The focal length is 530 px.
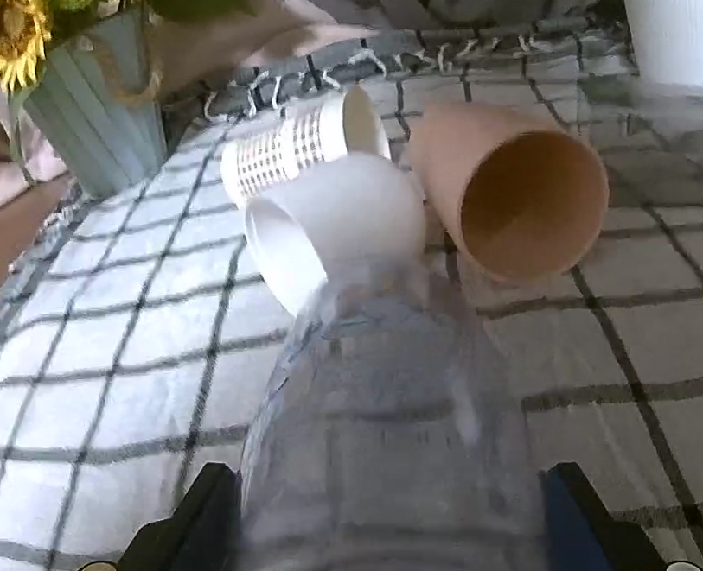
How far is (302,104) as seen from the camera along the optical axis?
1.717 ft

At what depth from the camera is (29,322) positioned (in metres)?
0.321

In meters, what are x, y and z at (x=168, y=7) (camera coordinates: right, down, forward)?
(-0.200, -0.302, 0.494)

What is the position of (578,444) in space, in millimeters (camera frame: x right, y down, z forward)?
(76, 53, 160)

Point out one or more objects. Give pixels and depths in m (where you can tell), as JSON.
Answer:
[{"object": "tan cup", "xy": [517, 197], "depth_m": 0.259}, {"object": "white cup", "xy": [343, 230], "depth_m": 0.208}, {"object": "sunflower vase", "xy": [92, 111], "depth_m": 0.417}, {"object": "white plant pot", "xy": [698, 7], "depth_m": 0.302}, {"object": "clear bluish plastic cup", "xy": [385, 481]}, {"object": "patterned paper cup", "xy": [301, 146], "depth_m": 0.297}]

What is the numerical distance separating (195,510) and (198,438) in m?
0.123

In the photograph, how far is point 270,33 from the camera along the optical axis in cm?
56.4

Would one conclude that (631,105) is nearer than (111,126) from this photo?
Yes

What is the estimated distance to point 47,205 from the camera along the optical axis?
1.805 feet

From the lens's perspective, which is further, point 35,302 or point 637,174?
point 35,302

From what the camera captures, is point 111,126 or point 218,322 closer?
point 218,322

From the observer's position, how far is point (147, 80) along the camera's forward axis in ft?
1.450

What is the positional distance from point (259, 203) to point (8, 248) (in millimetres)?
420

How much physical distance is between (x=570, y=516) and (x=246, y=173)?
280 mm

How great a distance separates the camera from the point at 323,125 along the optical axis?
11.36 inches

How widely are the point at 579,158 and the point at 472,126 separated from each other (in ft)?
0.161

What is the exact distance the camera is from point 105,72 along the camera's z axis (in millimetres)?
402

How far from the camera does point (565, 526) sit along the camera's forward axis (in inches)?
3.43
